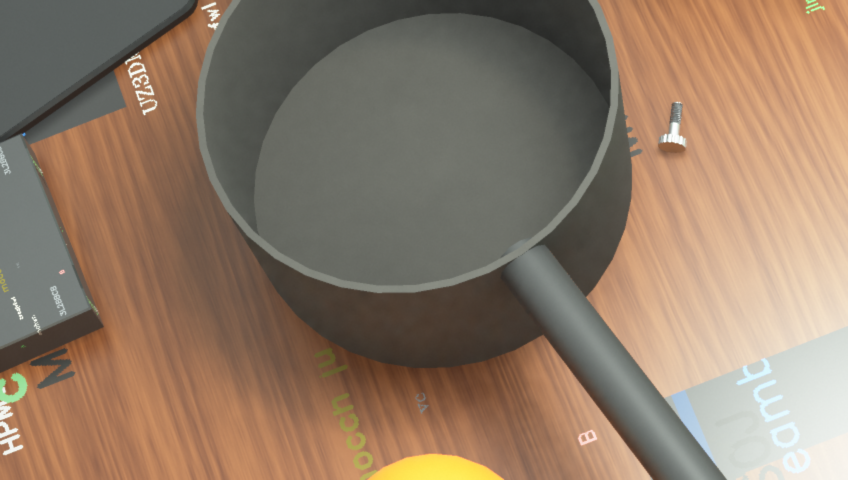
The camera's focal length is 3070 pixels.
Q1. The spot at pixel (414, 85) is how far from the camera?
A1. 1.32 meters

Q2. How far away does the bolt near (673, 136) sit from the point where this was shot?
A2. 1.29 meters

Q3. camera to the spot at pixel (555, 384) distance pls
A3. 1.26 meters

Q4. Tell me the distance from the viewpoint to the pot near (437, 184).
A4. 1.30 meters

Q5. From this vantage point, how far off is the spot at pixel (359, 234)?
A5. 1.30 meters

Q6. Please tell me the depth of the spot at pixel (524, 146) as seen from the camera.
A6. 1.30 meters

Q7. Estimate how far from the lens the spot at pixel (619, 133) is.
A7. 1.22 meters

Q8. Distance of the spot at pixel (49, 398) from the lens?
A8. 1.30 meters

